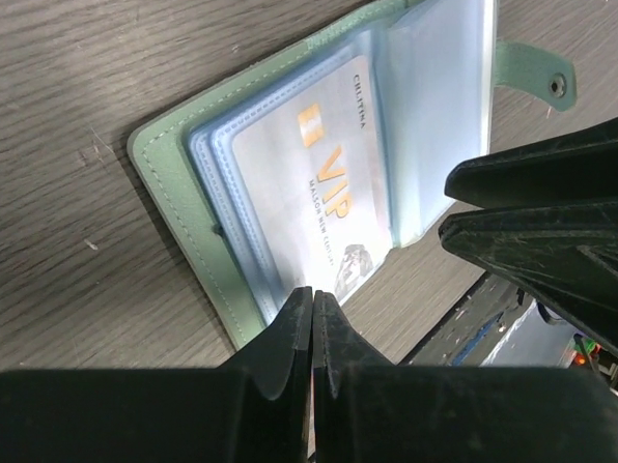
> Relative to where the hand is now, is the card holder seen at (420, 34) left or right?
Right.
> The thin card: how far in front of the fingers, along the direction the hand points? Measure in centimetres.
Approximately 2.5 centimeters.
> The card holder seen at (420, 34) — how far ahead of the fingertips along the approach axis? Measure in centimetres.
Approximately 6.2 centimeters.
